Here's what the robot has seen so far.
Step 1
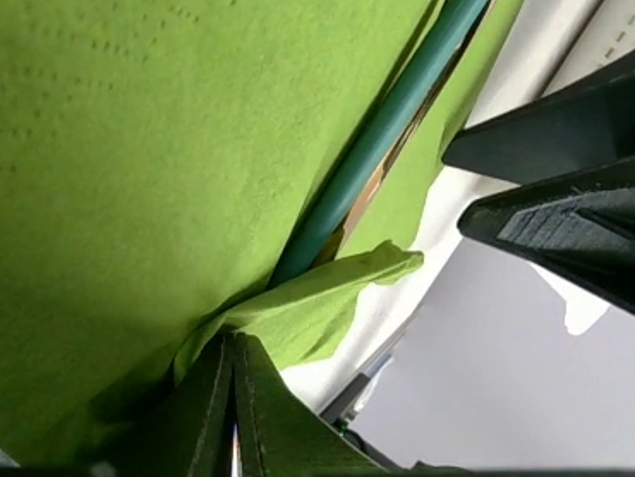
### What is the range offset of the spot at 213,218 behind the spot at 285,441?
0.03 m.

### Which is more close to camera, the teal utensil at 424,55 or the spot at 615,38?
The teal utensil at 424,55.

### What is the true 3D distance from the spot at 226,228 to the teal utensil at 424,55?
0.05 m.

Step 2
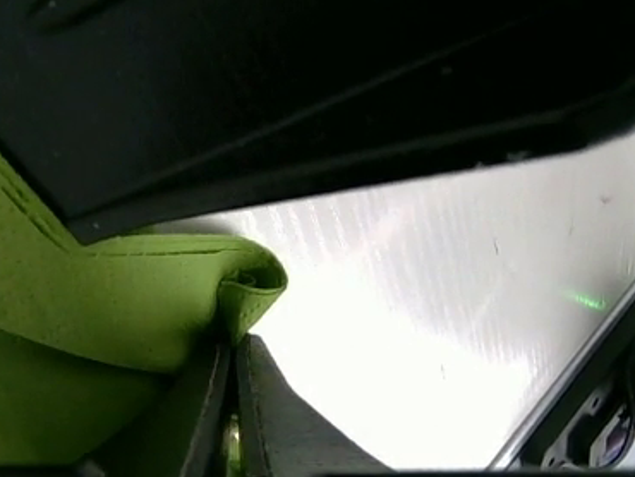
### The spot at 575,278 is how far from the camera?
0.31 m.

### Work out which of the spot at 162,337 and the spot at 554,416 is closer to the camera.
The spot at 162,337.

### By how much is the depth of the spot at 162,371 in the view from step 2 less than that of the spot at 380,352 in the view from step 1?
0.51 m.

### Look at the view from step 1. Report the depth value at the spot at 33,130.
0.07 m.

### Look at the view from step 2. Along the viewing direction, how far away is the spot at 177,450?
0.08 m.

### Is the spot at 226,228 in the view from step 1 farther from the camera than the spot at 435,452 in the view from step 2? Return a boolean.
False

